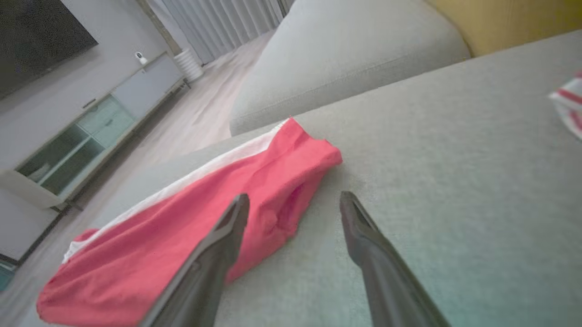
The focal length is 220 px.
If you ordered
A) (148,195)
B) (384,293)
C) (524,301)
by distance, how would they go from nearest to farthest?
(384,293)
(524,301)
(148,195)

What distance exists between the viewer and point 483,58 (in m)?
0.252

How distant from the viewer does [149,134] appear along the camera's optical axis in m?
2.224

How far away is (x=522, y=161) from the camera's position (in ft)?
0.462

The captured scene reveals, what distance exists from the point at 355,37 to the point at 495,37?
0.253m

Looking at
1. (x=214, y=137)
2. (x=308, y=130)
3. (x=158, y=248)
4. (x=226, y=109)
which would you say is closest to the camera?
(x=158, y=248)

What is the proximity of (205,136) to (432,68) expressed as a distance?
4.573 ft

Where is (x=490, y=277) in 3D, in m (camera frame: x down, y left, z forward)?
(0.050, -0.103, 0.112)

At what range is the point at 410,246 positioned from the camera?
139 mm

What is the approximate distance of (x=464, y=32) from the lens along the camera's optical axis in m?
0.415

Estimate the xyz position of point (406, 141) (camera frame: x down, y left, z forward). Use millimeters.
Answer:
(-35, -101, 196)

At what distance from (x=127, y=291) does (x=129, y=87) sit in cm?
265.1

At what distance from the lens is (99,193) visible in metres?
1.740

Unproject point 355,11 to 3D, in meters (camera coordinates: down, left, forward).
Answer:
(-0.483, -0.180, 0.621)

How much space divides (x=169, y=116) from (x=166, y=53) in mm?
855

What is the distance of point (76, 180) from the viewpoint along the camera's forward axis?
1.658m

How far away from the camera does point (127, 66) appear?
247.4 cm

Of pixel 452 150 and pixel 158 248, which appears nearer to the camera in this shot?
pixel 452 150

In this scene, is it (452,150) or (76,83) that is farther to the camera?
(76,83)

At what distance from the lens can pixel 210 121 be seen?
167.5 cm

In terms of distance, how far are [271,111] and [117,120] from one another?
7.147 feet

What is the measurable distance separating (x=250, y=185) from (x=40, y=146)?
2182 millimetres

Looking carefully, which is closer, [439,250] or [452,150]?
[439,250]
